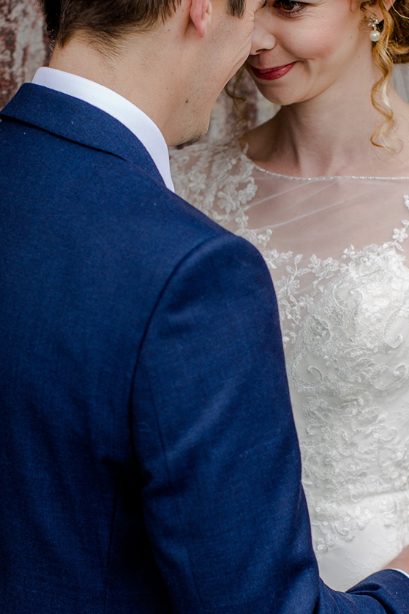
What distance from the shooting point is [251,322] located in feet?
3.44

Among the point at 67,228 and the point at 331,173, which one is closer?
the point at 67,228

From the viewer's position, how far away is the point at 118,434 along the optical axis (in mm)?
1035

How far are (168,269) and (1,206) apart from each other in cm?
24

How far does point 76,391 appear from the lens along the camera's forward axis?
1.04 m

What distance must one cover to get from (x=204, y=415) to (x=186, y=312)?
11 centimetres

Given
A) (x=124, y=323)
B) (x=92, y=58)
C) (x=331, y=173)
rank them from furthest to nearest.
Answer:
(x=331, y=173) > (x=92, y=58) > (x=124, y=323)

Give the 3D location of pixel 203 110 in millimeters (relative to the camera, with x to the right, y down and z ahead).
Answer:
(-2, -271, 1324)

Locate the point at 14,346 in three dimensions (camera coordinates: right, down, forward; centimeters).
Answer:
(-21, 4, 106)

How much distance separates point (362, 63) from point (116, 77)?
0.75 m

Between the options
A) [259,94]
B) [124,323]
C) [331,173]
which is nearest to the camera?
[124,323]

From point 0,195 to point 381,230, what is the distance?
79cm

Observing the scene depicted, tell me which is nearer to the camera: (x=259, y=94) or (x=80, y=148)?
(x=80, y=148)

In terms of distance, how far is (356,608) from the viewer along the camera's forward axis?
4.03 feet

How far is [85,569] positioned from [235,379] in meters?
0.29

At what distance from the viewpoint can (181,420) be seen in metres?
1.01

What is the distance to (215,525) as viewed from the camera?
3.39 ft

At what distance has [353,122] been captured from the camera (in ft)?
5.91

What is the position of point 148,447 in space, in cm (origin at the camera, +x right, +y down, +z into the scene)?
(-6, 15, 102)

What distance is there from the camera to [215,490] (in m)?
1.03

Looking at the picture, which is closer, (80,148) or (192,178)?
(80,148)

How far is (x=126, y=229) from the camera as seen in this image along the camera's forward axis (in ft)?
3.43
